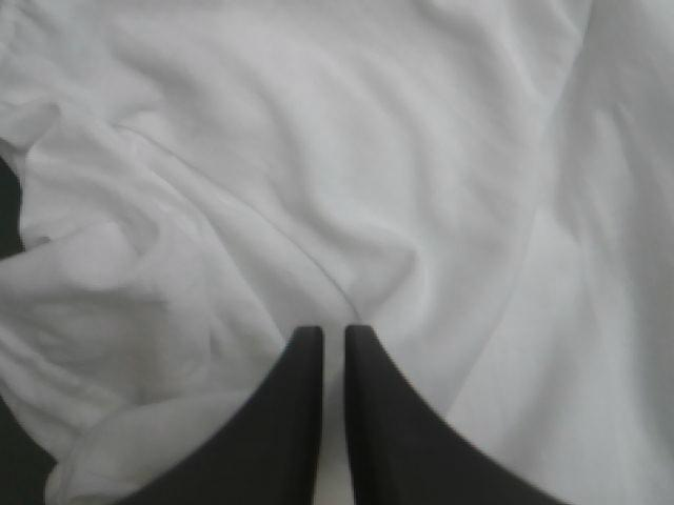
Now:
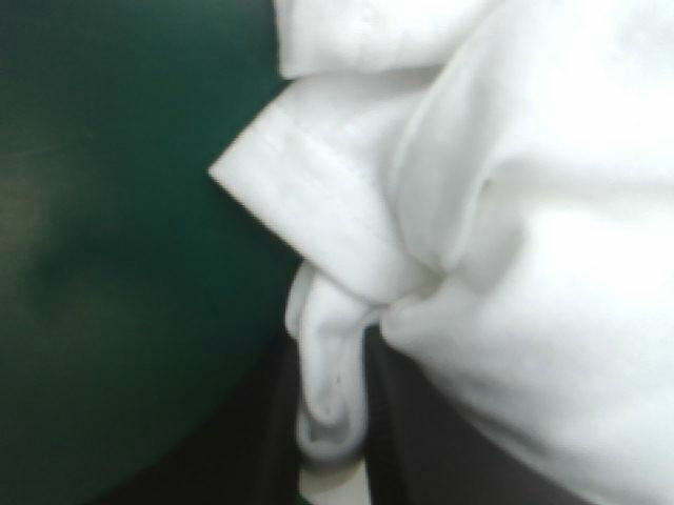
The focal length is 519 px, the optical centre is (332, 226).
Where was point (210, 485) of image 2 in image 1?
on the gripper
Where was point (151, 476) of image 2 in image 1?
on the gripper
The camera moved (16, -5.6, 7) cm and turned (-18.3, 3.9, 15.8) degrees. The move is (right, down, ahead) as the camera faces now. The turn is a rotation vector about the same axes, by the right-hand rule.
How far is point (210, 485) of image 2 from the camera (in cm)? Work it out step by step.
In image 1: it moves with the camera, so can't triangulate
Estimated depth ≈ 6.2 cm
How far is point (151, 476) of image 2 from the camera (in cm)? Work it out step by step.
In image 1: it moves with the camera, so can't triangulate
Estimated depth ≈ 6.4 cm
